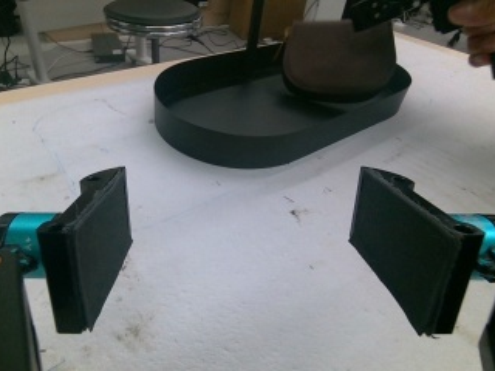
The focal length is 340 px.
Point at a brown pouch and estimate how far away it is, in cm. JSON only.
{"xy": [337, 59], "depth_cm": 31.7}
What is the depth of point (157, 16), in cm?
99.2
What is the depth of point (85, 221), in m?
0.07
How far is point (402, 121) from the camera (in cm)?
34.6
